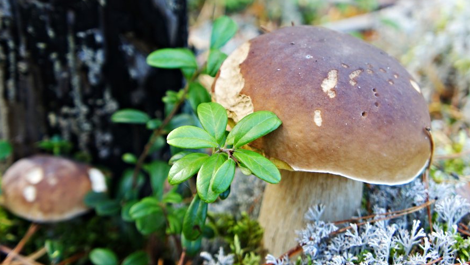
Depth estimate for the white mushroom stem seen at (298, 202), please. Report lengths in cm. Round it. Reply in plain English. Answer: The estimated depth of the white mushroom stem seen at (298, 202) from the camera is 22 cm.
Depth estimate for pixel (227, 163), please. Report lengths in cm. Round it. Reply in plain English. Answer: The estimated depth of pixel (227, 163) from the camera is 18 cm.
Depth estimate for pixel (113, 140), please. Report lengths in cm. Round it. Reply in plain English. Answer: The estimated depth of pixel (113, 140) from the camera is 29 cm.
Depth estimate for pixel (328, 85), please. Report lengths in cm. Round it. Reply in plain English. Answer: The estimated depth of pixel (328, 85) from the camera is 19 cm.
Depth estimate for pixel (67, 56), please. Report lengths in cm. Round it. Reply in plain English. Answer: The estimated depth of pixel (67, 56) from the camera is 27 cm.
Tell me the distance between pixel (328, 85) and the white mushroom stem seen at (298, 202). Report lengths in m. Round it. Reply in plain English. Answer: From pixel (328, 85) to the white mushroom stem seen at (298, 202) it is 0.06 m.
